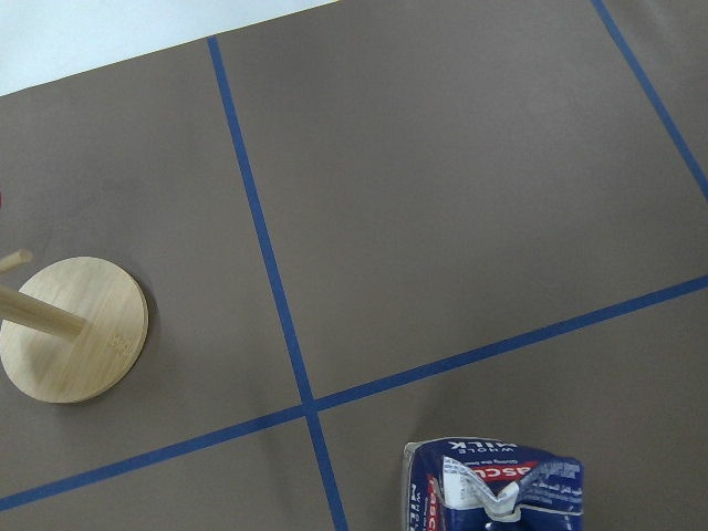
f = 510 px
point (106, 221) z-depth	489 millimetres
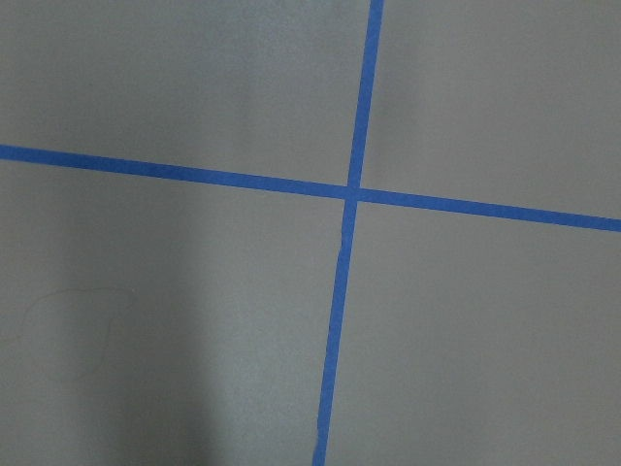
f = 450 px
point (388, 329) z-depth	353 millimetres
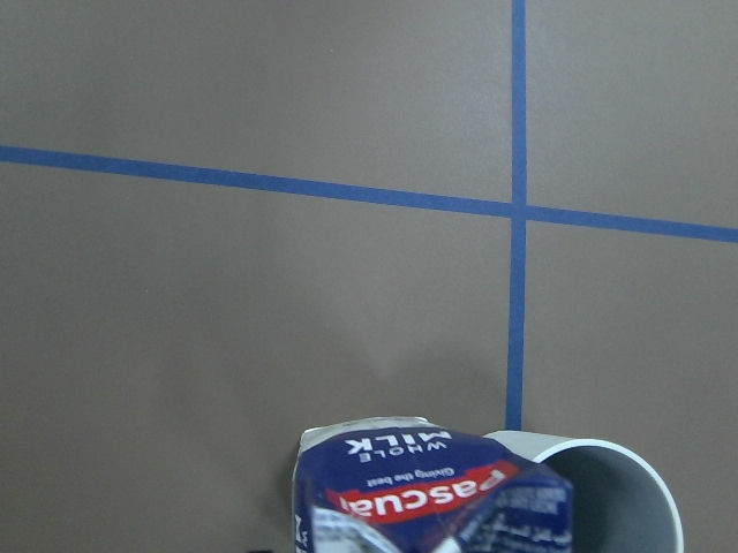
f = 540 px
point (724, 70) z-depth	389 millimetres
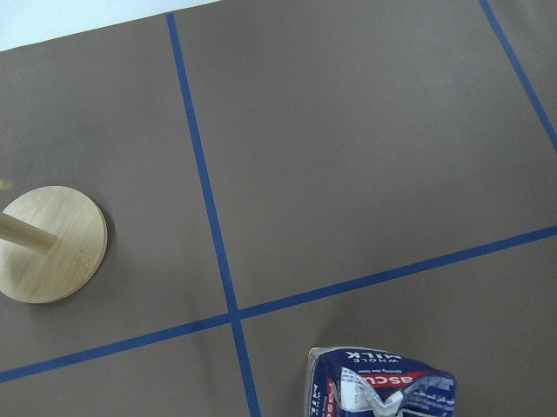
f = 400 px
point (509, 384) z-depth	392 millimetres
